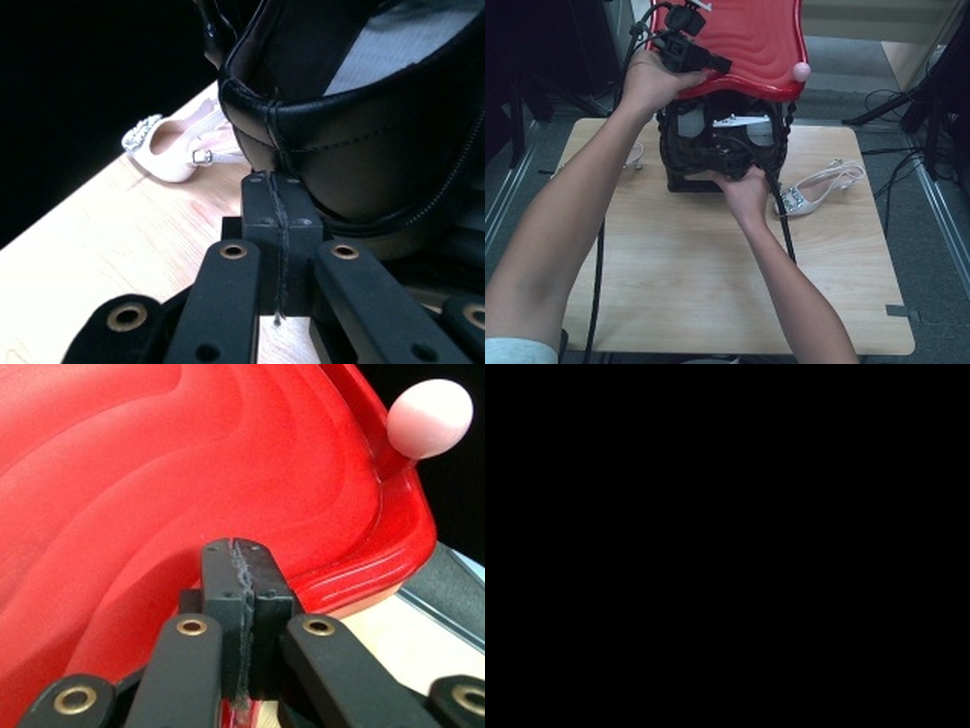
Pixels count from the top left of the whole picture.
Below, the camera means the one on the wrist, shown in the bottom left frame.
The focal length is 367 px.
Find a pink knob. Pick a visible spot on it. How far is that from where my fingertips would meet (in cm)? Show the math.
Where the fingertips would meet: at (228, 570), depth ≈ 11.2 cm
Pink knob: at (428, 416), depth ≈ 15.7 cm
Forward = object depth - fingertip depth = 15.7 - 11.2 = 4.5 cm
Right of the fingertips ≈ 9.1 cm
Down from the fingertips ≈ -6.6 cm
Distance = sqrt(forward^2 + right^2 + down^2) = sqrt(4.5^2 + 9.1^2 + (-6.6)^2) = 12.1 cm
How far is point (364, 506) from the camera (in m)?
0.173
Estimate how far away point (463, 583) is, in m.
1.385
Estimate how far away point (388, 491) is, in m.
0.176
